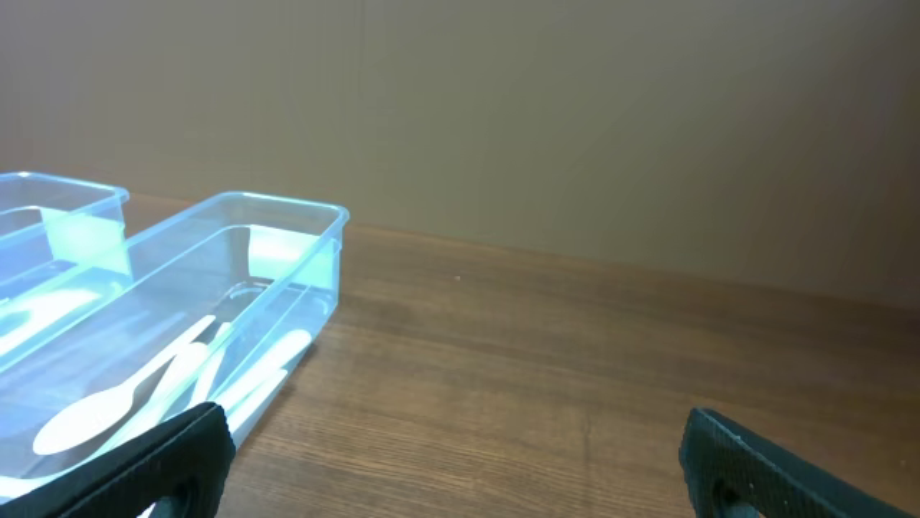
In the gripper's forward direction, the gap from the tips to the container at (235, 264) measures 35.5 cm.
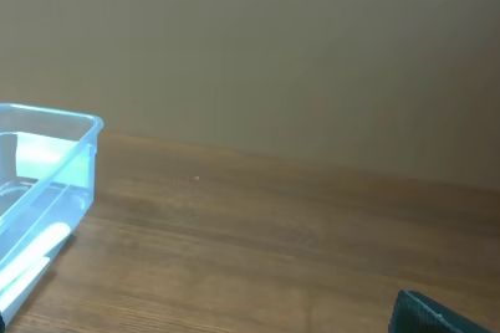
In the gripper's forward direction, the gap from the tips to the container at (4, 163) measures 35.4 cm.
